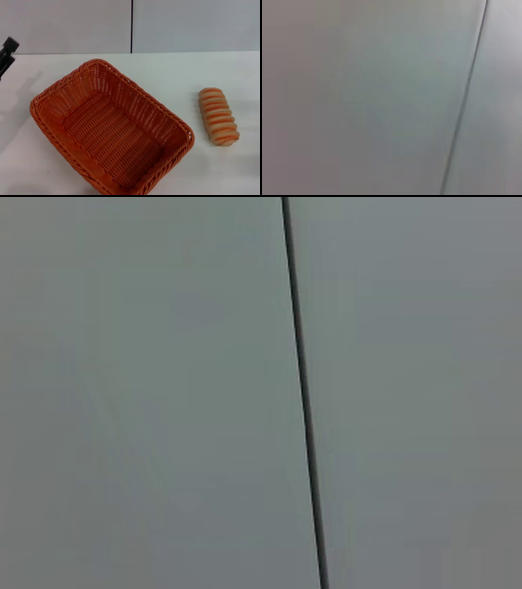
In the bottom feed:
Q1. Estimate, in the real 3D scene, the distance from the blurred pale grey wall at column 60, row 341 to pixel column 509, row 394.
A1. approximately 19.7 cm

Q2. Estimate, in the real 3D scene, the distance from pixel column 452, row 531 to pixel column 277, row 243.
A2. approximately 15.3 cm

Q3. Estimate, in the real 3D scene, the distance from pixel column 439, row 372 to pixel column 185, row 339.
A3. approximately 11.4 cm

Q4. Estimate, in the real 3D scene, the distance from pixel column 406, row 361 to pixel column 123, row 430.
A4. approximately 12.9 cm

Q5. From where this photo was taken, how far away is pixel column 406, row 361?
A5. approximately 39.8 cm

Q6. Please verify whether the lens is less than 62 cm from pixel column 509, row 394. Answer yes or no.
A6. yes

